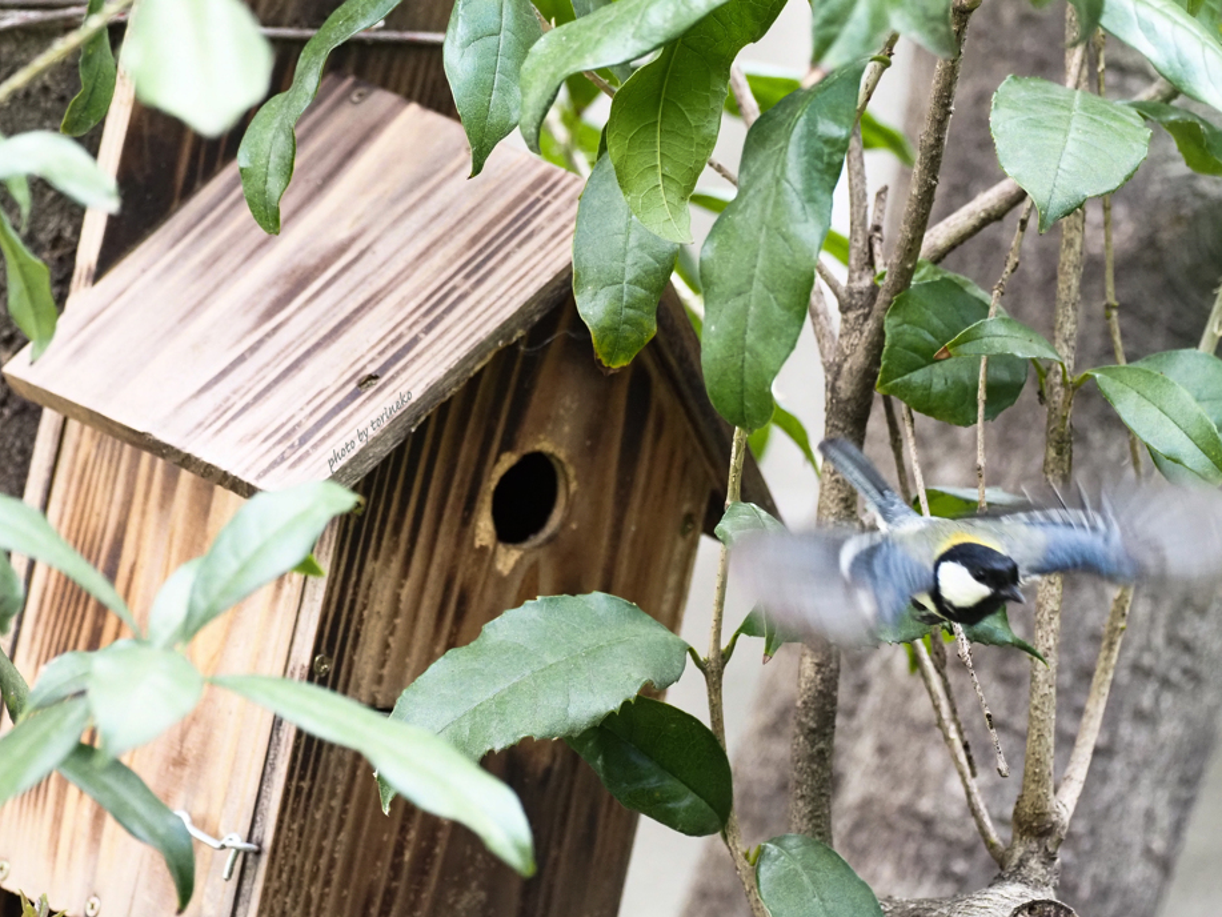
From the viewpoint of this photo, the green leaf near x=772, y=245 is 59.1 cm away.
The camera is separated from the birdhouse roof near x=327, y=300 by 75.1 cm.
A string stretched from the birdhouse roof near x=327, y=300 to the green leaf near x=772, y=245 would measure 20.9 cm.
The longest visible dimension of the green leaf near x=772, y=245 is 9.5 cm.
